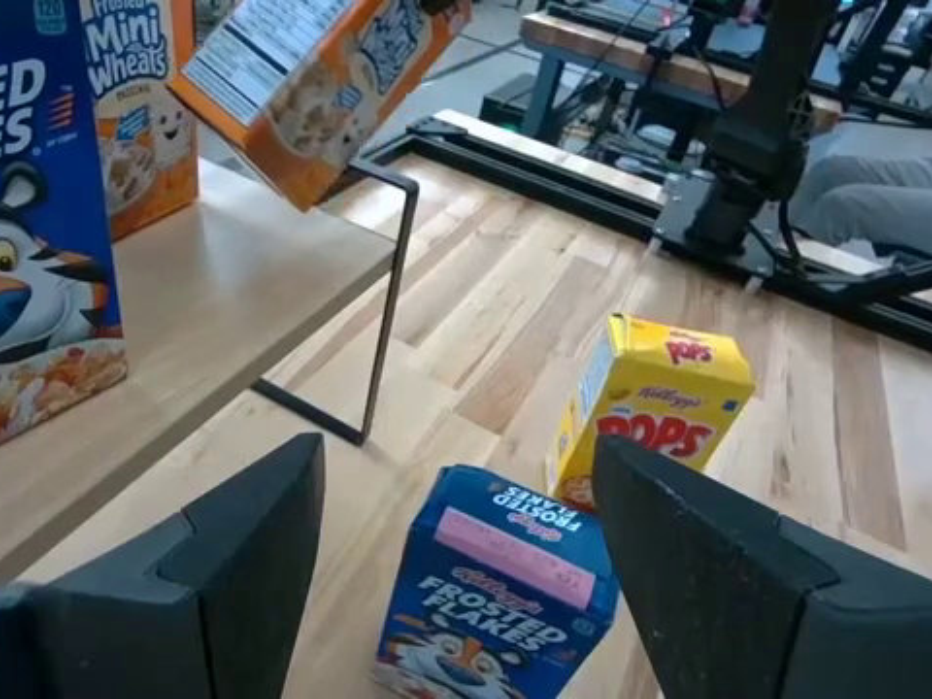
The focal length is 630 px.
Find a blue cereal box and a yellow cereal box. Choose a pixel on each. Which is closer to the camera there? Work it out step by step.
Blue cereal box: pixel (503, 602), depth ~ 21.8 cm
Yellow cereal box: pixel (666, 387), depth ~ 32.3 cm
Depths: 21.8 < 32.3
Answer: blue cereal box
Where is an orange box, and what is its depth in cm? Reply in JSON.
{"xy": [136, 39], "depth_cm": 23.8}
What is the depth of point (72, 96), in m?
0.15
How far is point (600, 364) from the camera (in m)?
0.34
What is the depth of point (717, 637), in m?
0.07
